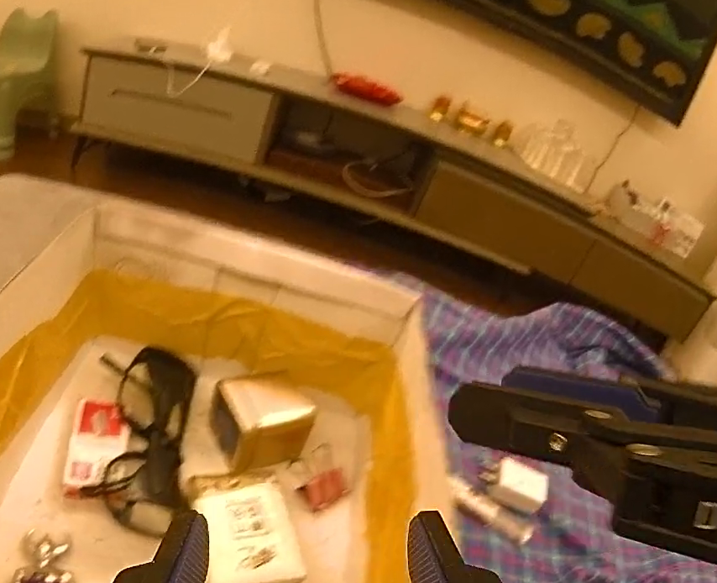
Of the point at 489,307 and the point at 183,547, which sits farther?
the point at 489,307

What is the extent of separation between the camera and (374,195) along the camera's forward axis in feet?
5.173

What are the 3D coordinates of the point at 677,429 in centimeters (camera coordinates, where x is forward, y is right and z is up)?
(11.2, 8.3, -3.1)

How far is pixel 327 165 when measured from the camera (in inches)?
62.90

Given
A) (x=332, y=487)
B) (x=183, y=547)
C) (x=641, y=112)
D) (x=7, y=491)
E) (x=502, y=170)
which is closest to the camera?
(x=183, y=547)

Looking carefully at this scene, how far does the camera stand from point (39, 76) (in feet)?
4.981

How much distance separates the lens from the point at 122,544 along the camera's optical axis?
0.244 m

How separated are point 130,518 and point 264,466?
4.22 inches

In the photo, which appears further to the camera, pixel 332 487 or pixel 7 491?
pixel 332 487

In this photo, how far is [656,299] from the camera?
165.0cm

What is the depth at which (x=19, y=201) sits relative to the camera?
0.503 meters

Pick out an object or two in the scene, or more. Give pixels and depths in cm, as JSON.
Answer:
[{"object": "box", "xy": [415, 370], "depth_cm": 30.3}]

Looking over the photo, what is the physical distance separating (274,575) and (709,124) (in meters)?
2.193

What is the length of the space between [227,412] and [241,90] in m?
1.315

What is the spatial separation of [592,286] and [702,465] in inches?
67.91

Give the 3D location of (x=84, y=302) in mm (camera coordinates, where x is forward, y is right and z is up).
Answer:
(316, -183, -2)

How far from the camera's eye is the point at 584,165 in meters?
1.809

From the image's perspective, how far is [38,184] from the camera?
545 mm
